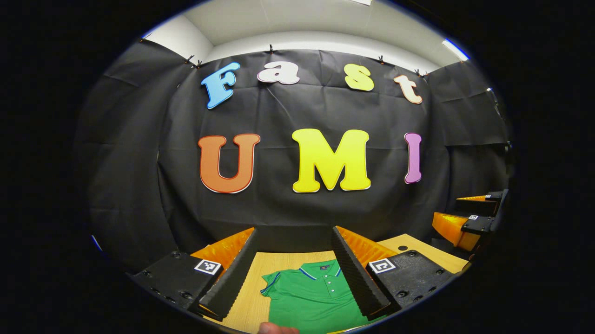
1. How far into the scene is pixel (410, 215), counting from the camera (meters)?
0.609
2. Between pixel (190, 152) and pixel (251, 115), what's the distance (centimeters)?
35.7
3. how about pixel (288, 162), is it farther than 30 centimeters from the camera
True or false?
true
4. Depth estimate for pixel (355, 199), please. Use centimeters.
58.6
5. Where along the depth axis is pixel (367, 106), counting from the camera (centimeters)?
62.9
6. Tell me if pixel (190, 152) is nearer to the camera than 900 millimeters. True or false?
true
